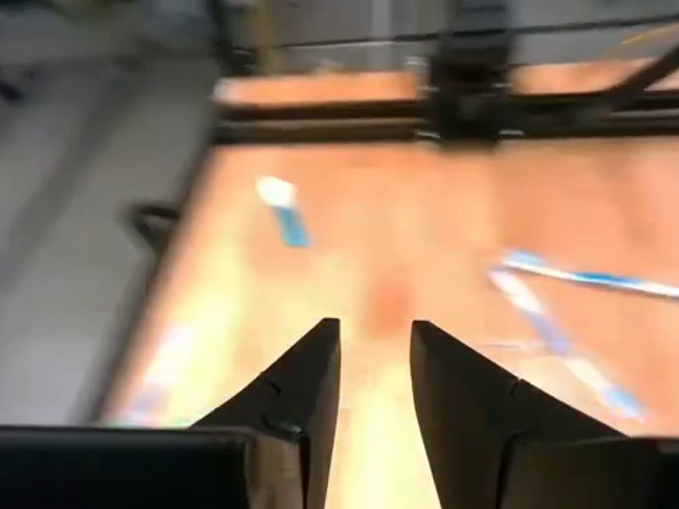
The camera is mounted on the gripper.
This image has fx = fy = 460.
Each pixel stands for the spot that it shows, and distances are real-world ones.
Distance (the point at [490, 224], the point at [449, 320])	5.5 inches
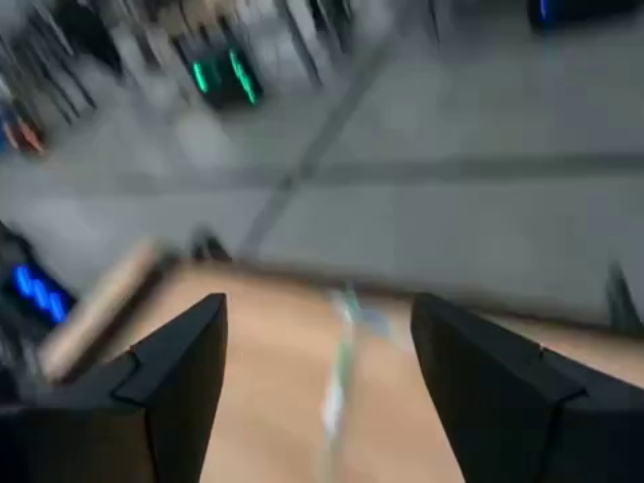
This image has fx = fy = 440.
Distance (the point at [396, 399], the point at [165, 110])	200.8 inches
